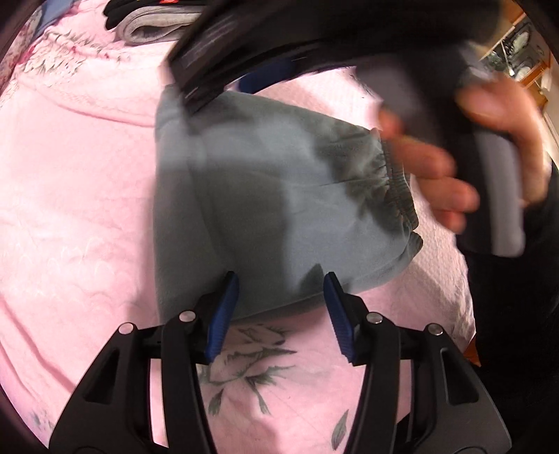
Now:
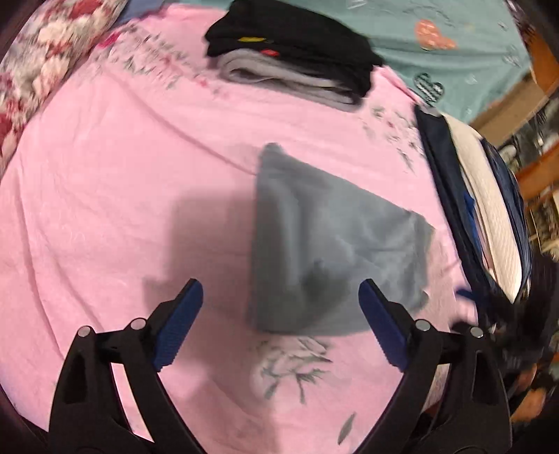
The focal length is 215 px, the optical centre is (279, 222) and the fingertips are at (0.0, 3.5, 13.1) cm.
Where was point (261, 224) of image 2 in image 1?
[159, 180]
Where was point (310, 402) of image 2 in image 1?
[275, 410]
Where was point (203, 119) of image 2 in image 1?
[105, 90]
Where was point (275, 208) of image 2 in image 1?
[172, 155]
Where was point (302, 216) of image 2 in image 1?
[207, 157]
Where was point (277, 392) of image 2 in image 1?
[225, 405]
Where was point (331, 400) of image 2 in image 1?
[305, 402]
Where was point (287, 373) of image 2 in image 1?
[233, 378]
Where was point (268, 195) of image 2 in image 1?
[165, 144]
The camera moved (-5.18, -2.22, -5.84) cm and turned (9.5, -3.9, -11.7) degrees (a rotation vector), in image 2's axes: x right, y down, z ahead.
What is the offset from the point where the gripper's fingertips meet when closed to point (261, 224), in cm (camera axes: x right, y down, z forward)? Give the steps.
Match in image 1: (159, 180)
Lens distortion: too large to triangulate
Depth by eye ≈ 19.6 cm
Right of the camera = (x − centre x) × depth ÷ focal length = (261 − 279) × 19.6 ÷ 215 = -1.6 cm
Down from the camera = (y − centre y) × depth ÷ focal length = (224 − 222) × 19.6 ÷ 215 = 0.2 cm
Offset = (right, down, depth) − fingertips = (-1.6, 0.2, 19.6) − (0.0, 3.5, 13.1) = (-1.6, -3.3, 6.5) cm
Would the fingertips close on that exact spot? no
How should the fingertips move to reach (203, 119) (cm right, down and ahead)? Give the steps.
Match in image 1: (105, 90)
Lens distortion: too large to triangulate
Depth by eye ≈ 22.6 cm
Right of the camera ≈ -9.1 cm
Down from the camera ≈ -12.4 cm
Offset = (right, down, depth) − fingertips = (-9.1, -12.4, 22.6) − (0.0, 3.5, 13.1) = (-9.1, -15.9, 9.5) cm
Would the fingertips close on that exact spot? no
